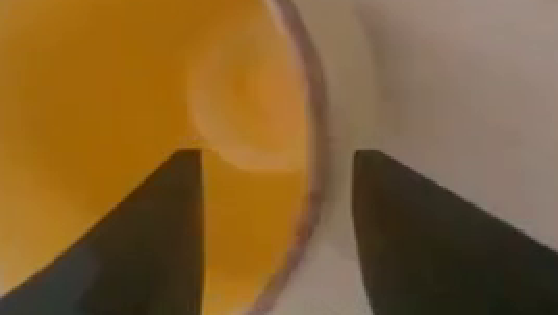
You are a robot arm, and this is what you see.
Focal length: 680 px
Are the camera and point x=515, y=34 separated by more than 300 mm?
No
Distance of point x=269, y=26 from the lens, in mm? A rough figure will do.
202 mm
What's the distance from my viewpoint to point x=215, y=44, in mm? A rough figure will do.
204 mm
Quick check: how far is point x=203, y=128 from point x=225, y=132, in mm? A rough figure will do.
7 mm
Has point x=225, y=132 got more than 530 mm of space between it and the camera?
No
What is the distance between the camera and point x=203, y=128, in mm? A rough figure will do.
211 mm
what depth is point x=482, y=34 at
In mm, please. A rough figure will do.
196 mm
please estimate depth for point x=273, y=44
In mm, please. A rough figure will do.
203 mm
